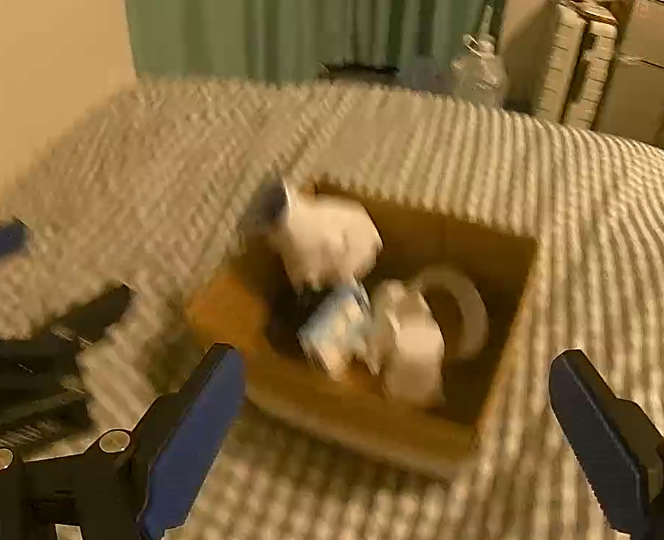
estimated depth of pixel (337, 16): 84.2 in.
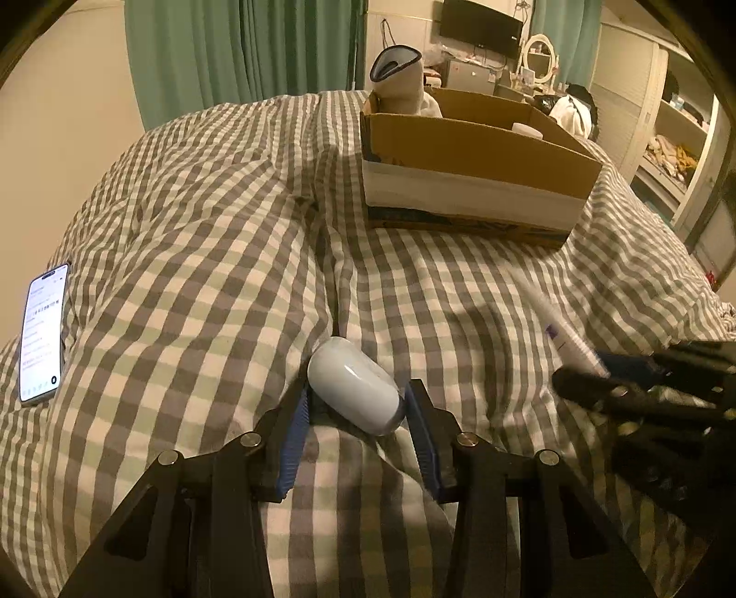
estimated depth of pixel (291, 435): 3.2 in.
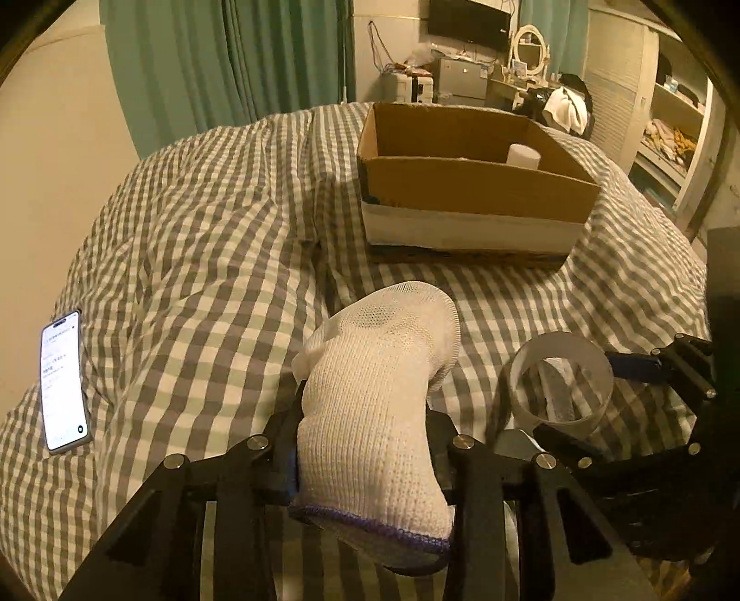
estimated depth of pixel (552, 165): 9.4 in.
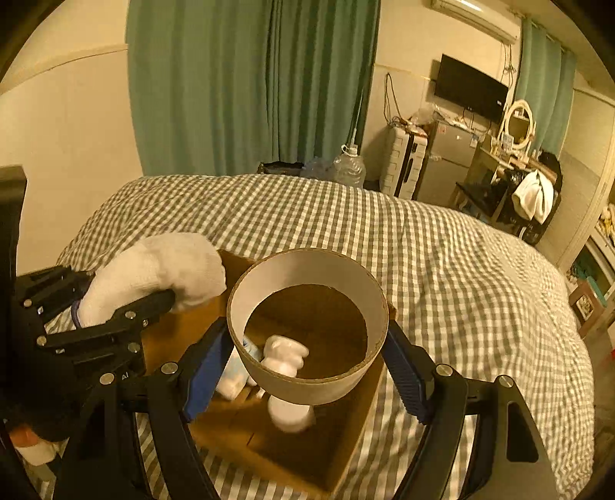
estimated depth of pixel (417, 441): 7.1 in.
